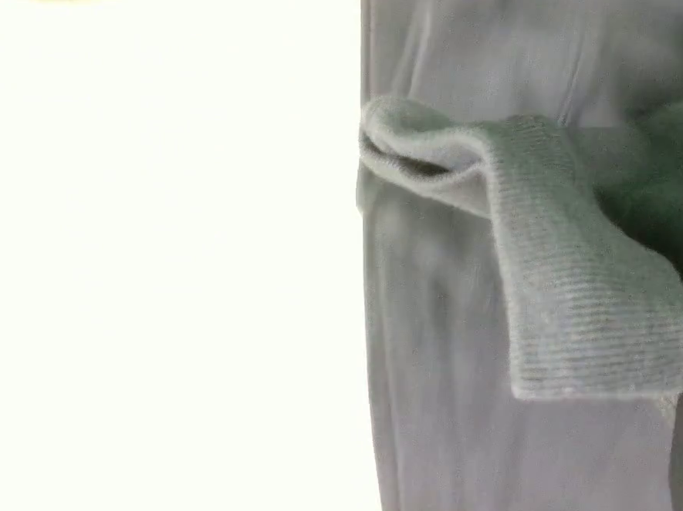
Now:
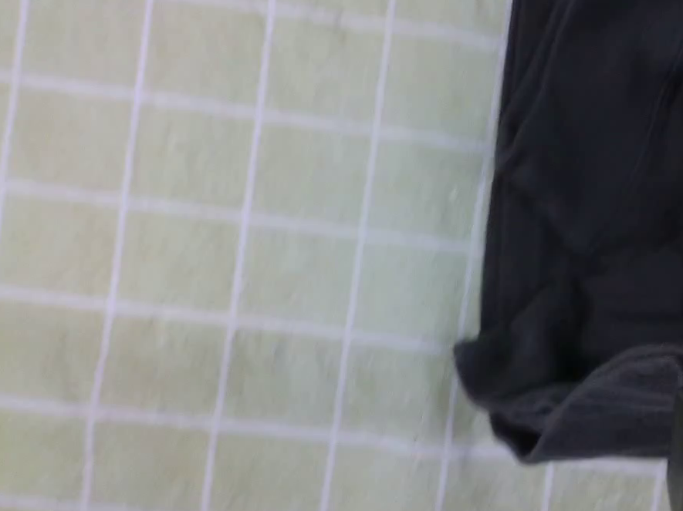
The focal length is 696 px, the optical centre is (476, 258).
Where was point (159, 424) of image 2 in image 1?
out of view
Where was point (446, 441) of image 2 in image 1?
out of view
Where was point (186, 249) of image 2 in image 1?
out of view
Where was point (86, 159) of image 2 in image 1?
out of view
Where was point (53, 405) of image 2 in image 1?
out of view
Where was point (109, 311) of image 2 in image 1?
out of view
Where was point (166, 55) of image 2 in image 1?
out of view
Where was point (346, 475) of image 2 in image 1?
out of view
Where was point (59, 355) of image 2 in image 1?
out of view
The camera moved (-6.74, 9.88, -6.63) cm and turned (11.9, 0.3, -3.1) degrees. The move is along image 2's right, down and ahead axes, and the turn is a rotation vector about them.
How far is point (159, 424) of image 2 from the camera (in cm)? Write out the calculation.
Match in image 1: out of view, so can't triangulate
Depth ~ 28.6 cm
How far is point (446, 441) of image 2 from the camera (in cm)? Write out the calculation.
Match in image 1: out of view, so can't triangulate
Depth ~ 29.5 cm
